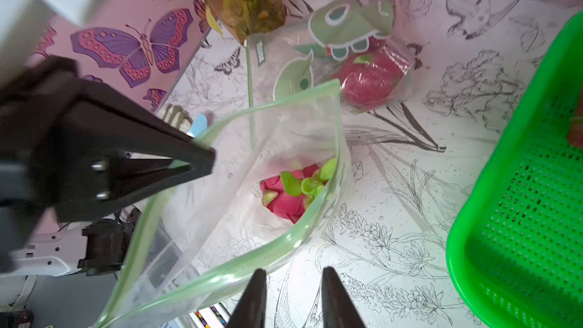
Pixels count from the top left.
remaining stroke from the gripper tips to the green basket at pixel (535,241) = 15.8 centimeters
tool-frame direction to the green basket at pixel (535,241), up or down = down
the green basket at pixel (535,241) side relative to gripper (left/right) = right
